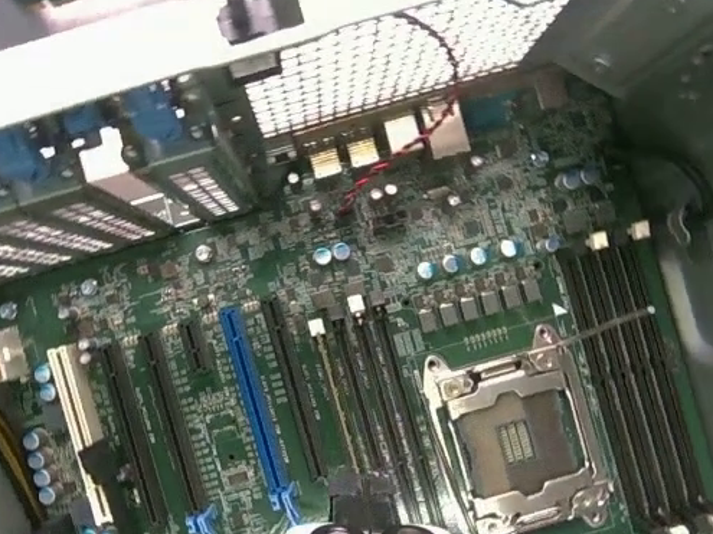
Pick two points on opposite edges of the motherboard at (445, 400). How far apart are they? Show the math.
Real span ≈ 31.8 cm
Endpoints: (50, 510), (676, 337)
Span in the image = √((676 - 50)² + (510 - 337)²) = 649 px
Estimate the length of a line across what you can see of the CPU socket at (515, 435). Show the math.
Real span ≈ 8.3 cm
Endpoints: (495, 360), (540, 525)
Span in the image = √((540 - 495)² + (525 - 360)²) = 171 px
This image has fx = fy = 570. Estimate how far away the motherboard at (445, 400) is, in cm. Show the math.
Distance from the camera = focal length · real span / span in the image = 570 · 31.8 / 649 = 27.9 cm
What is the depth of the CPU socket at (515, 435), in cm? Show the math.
Distance from the camera = focal length · real span / span in the image = 570 · 8.3 / 171 = 27.7 cm
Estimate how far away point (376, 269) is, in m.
0.276
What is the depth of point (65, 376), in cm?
26.3
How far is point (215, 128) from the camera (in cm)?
17.1
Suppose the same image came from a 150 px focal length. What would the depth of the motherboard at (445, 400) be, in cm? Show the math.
Distance from the camera = focal length · real span / span in the image = 150 · 31.8 / 649 = 7.3 cm
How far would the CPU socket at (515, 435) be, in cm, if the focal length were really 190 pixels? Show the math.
Distance from the camera = focal length · real span / span in the image = 190 · 8.3 / 171 = 9.2 cm
